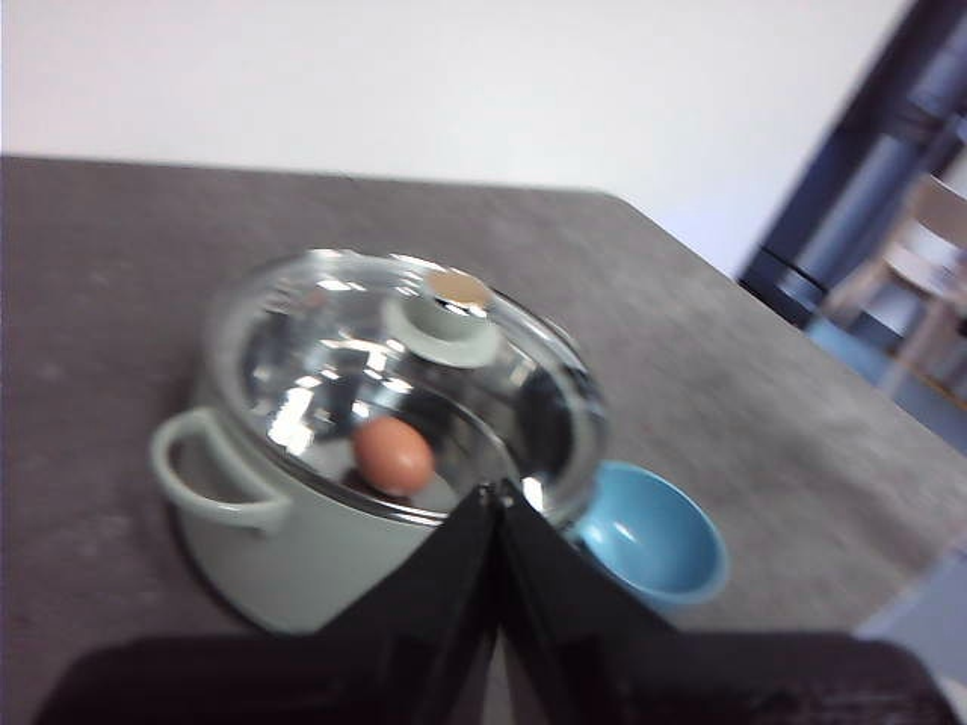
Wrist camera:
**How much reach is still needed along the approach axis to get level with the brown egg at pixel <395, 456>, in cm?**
25.0 centimeters.

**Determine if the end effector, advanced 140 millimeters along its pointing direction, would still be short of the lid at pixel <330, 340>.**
Yes.

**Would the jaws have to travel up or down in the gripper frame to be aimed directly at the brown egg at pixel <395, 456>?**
Down.

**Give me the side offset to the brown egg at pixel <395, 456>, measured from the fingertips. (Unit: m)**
0.060 meters left.

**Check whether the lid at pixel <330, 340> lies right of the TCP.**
No.

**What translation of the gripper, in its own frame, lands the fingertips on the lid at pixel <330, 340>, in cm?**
11.0 centimeters left, 7.4 centimeters down, 31.9 centimeters forward.

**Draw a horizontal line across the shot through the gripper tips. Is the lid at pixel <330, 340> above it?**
Yes.

